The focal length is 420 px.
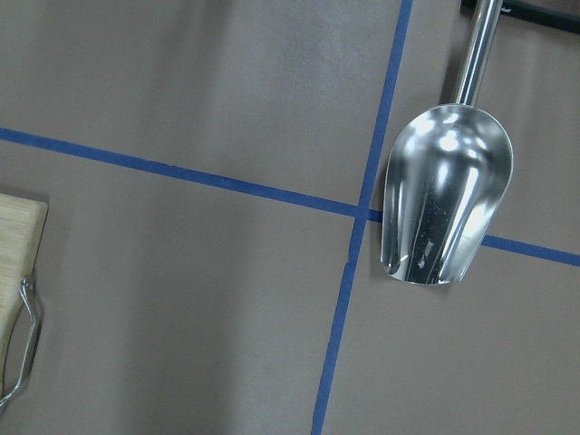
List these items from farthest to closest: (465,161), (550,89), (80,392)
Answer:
(550,89), (80,392), (465,161)

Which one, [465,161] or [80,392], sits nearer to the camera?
[465,161]

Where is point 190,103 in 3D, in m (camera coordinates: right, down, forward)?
(-0.086, -0.096, 0.359)

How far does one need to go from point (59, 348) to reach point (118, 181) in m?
0.147

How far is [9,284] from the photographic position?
33.2cm

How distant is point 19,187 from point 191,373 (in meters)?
0.213

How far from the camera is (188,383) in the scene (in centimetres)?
35.1

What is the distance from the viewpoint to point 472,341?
360mm

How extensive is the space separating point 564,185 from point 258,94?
0.279 m

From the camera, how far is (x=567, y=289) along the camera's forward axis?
365mm

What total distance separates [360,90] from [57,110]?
0.849 ft

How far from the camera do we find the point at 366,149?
363 millimetres

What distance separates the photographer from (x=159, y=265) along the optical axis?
0.353m

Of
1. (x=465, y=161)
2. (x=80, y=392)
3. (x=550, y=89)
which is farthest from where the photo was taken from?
(x=550, y=89)

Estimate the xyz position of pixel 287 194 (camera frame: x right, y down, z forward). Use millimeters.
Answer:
(-3, -19, 359)

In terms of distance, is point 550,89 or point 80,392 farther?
point 550,89

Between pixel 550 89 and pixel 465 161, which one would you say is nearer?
pixel 465 161

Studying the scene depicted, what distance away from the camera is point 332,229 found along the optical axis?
359mm

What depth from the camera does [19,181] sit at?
351mm

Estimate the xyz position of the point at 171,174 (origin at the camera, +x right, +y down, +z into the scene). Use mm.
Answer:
(-101, -35, 356)

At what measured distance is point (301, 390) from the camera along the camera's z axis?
0.354 meters

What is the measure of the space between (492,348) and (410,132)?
0.199m

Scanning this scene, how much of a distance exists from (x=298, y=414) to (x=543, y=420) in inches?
8.35
